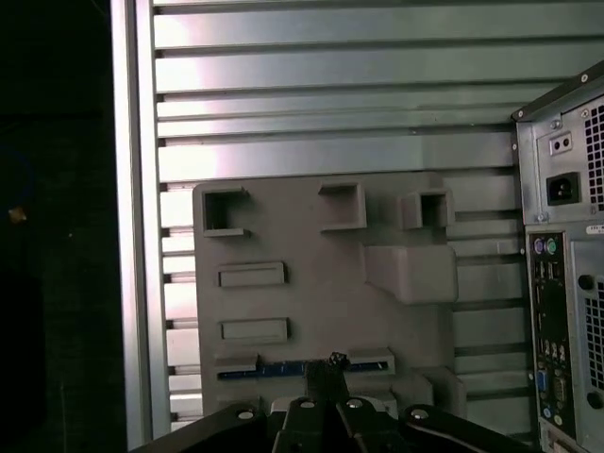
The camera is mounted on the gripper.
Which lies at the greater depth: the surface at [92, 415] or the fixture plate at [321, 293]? The surface at [92, 415].
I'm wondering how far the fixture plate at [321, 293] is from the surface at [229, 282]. 7.7 cm.
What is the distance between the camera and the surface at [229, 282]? 30.8 cm.
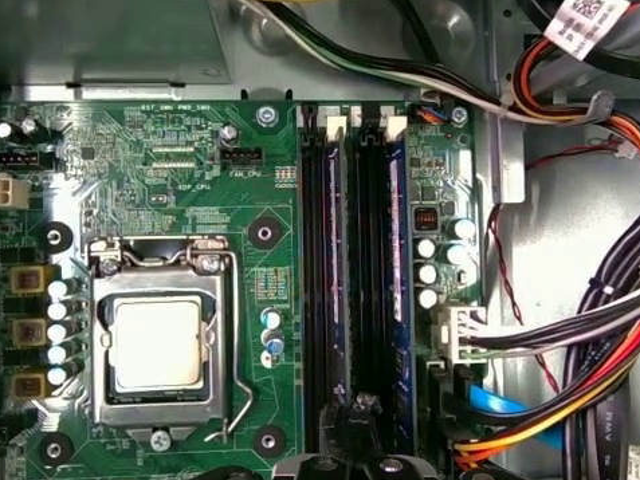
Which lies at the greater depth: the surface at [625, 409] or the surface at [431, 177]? The surface at [431, 177].
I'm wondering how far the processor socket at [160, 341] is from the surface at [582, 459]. 13.9 cm.
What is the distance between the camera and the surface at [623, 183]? 22.6 cm.
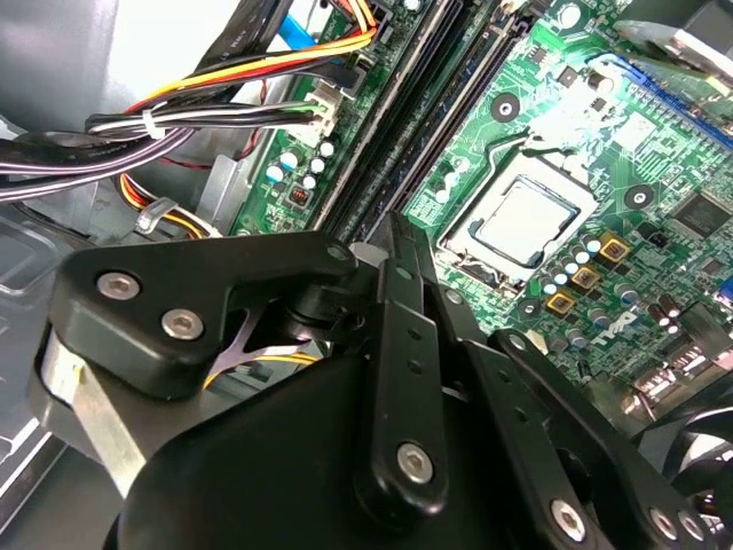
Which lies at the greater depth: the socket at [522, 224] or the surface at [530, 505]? The socket at [522, 224].
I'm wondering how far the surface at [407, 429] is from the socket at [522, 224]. 16.4 cm.
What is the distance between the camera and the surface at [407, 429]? 6.9 cm.
